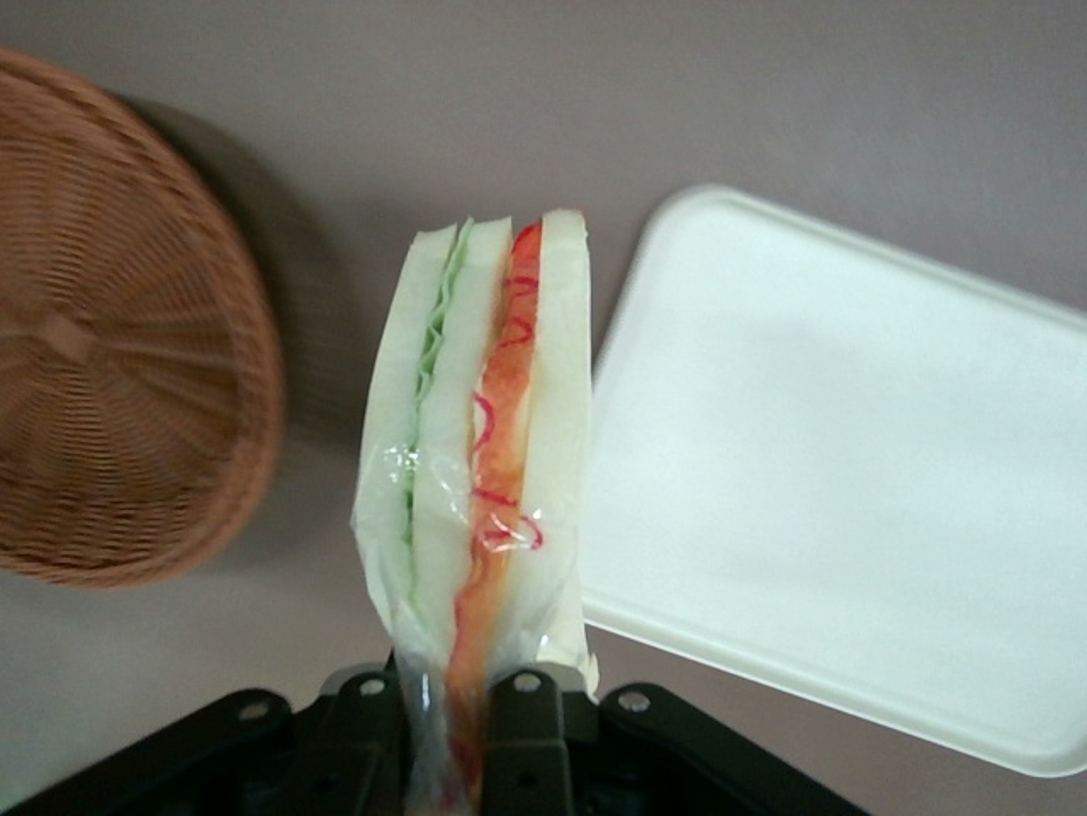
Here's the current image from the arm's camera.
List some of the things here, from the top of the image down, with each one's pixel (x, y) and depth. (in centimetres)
- brown wicker basket: [141, 398]; 39.2 cm
- white plastic tray: [833, 466]; 36.5 cm

